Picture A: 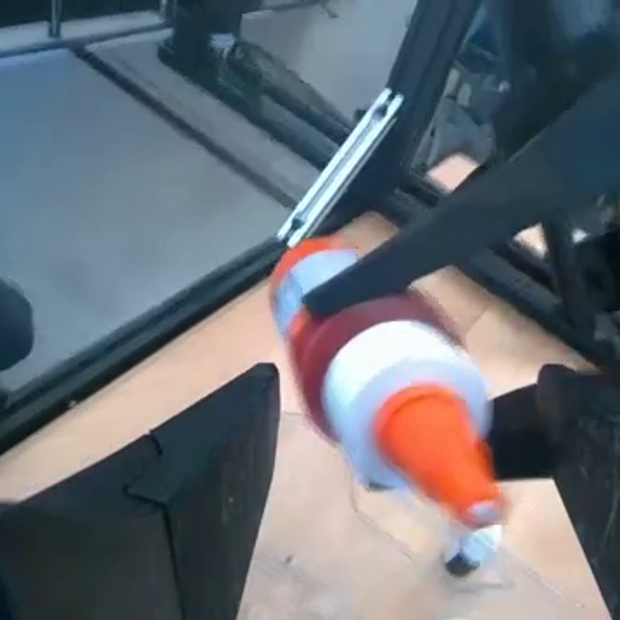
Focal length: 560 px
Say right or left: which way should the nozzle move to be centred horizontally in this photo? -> Left
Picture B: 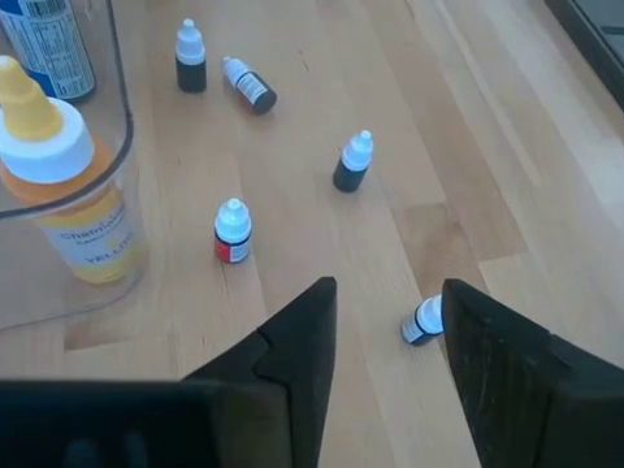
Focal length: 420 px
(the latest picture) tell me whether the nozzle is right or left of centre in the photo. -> Left
